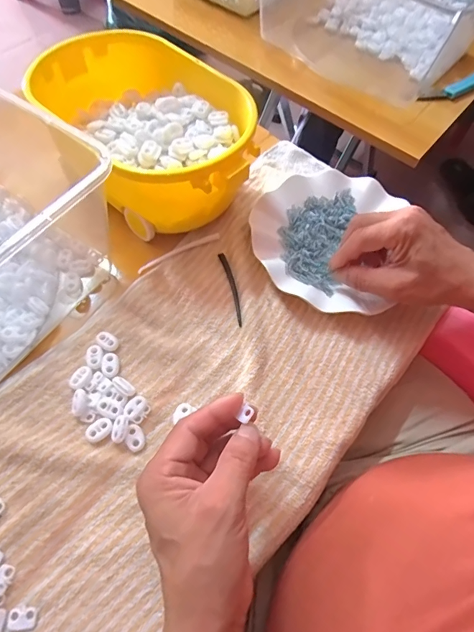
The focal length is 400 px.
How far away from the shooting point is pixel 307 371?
0.372 meters

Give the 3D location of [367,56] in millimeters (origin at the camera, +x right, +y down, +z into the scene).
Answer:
(206, -409, 631)

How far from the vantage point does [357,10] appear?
66.7cm

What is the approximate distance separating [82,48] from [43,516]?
0.458 meters

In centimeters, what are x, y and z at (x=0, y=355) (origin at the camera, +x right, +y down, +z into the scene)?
(-20.6, 3.4, 34.9)

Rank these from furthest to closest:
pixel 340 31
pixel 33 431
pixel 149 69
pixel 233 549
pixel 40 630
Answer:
pixel 340 31 > pixel 149 69 > pixel 33 431 > pixel 40 630 > pixel 233 549

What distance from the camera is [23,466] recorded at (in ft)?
1.043

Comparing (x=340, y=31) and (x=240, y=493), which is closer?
(x=240, y=493)

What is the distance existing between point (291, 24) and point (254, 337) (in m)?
0.553

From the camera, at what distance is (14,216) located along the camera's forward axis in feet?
1.308

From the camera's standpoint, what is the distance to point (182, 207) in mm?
384

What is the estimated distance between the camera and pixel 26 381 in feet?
1.144

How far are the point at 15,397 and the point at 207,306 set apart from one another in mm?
187

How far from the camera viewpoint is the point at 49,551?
0.294 m

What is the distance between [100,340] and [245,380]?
0.453 ft

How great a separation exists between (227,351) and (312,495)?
0.142 m

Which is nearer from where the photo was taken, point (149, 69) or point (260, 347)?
point (260, 347)

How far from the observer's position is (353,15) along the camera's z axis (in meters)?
0.666

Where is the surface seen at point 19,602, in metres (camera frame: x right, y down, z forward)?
(-0.151, 0.199, 0.277)

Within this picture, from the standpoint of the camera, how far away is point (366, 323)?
389mm

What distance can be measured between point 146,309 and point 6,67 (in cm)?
158.0

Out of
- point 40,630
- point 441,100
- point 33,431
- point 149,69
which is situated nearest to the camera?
point 40,630

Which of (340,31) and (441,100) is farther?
(340,31)
